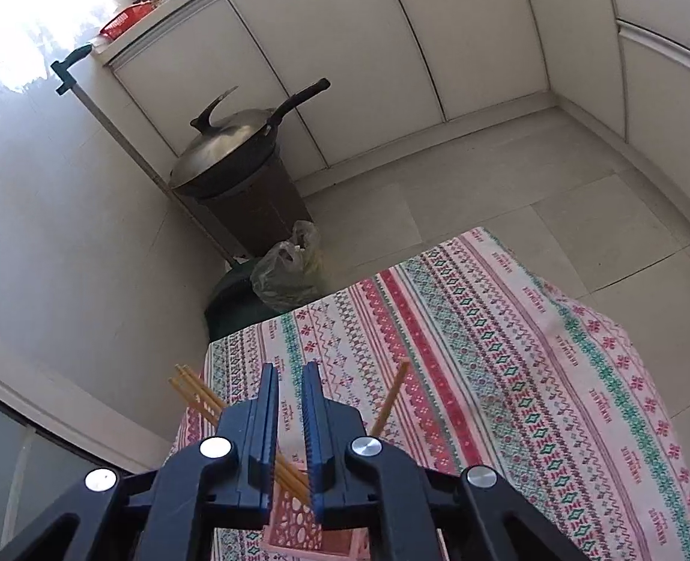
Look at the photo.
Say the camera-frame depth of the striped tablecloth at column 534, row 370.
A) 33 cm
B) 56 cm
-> A
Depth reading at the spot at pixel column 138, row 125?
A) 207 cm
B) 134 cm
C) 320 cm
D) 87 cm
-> D
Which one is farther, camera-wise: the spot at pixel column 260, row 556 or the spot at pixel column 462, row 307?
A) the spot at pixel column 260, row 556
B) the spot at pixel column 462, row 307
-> B
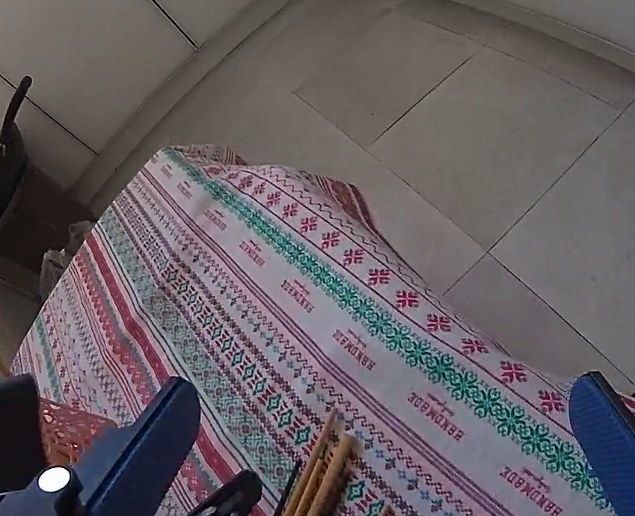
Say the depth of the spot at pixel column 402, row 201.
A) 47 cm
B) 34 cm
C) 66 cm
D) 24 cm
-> C
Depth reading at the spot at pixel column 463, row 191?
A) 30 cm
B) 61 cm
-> B
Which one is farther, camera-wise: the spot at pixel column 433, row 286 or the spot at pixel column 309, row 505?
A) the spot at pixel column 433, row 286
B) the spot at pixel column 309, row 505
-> A
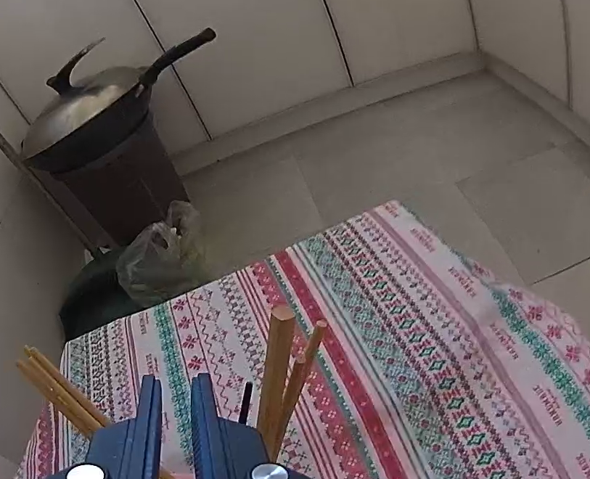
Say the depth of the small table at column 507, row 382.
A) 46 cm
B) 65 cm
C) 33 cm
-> C
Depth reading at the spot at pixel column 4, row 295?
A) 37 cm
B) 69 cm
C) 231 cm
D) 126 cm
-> B
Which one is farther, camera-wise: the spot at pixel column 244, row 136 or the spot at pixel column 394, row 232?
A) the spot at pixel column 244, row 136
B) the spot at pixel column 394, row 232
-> A
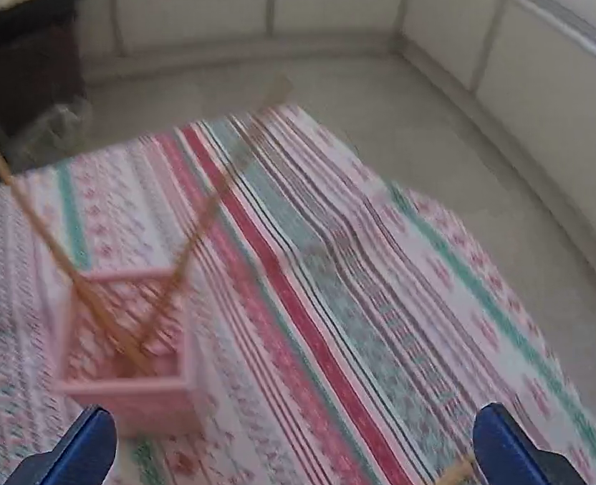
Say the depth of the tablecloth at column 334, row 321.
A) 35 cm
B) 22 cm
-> A
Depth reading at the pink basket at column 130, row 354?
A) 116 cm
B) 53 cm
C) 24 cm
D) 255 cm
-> C
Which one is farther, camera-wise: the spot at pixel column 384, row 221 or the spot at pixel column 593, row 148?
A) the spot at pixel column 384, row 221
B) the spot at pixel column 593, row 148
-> B
